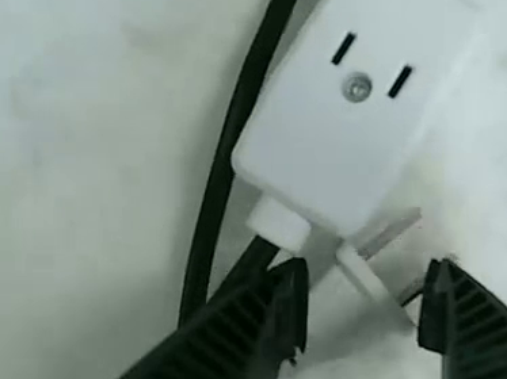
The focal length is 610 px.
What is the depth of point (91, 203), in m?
0.15
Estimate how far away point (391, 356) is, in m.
0.14
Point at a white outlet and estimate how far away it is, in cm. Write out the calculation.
Pixel: (334, 129)
Endpoints: (288, 52), (424, 132)
Apparent size = sqrt((424 - 288)**2 + (132 - 52)**2) = 158 px
Real size ~ 3.1 cm
Distance from the camera = focal length * real size / apparent size = 610 * 3.1 / 158 = 12.0 cm
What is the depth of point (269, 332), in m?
0.11
